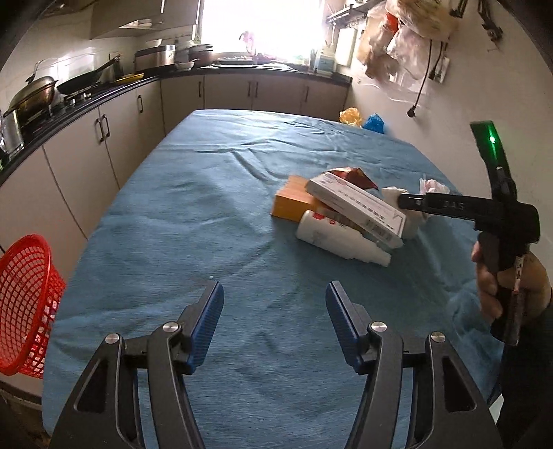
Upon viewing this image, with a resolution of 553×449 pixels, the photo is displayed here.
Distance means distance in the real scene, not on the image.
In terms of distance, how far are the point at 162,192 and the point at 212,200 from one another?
0.230ft

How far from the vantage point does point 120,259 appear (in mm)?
162

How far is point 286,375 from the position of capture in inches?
4.82

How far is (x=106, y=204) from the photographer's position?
859mm

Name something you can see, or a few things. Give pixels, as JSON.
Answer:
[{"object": "red basket", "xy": [24, 304]}]

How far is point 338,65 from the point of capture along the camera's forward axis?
141.5 cm

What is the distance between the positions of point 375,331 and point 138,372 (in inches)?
6.07

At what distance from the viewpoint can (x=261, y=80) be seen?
4.116 ft

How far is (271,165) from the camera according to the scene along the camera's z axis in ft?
1.021

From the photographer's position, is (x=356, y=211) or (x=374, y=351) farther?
(x=356, y=211)

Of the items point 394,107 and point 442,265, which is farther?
point 394,107

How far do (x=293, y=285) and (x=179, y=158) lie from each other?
10.44 inches

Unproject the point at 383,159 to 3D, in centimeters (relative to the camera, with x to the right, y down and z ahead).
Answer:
(24.0, -15.6, 41.1)

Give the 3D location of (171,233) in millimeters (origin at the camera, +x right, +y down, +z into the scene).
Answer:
(-104, 4, 195)

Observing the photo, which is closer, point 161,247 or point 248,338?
point 248,338

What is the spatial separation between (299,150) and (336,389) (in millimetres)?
359

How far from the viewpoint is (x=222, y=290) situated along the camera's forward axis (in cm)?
11.0

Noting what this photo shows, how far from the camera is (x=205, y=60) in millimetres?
1305
